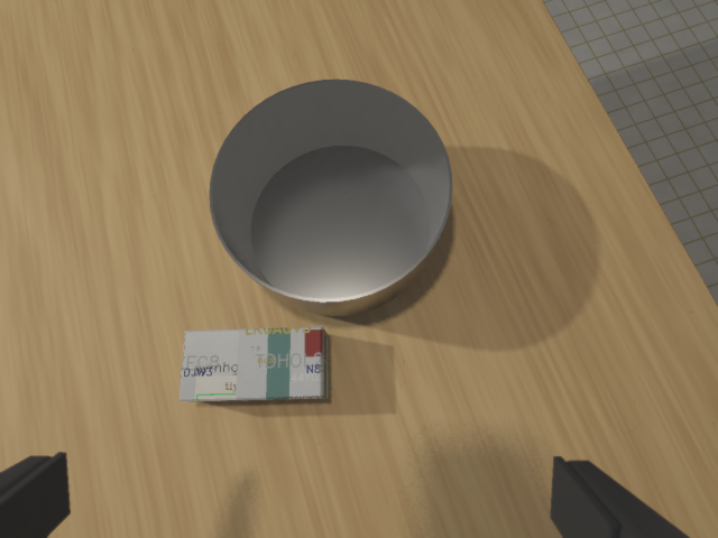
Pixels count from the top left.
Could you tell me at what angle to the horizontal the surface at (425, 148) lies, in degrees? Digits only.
88

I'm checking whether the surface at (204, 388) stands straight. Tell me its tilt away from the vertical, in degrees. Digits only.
90

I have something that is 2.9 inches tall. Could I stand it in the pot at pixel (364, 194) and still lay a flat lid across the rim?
Nope

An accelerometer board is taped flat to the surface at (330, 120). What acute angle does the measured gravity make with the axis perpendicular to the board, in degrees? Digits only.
86

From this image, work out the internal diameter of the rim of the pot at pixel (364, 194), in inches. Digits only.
4.2

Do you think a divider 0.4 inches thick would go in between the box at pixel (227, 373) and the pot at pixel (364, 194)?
Nope

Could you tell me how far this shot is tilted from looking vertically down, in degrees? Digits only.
16

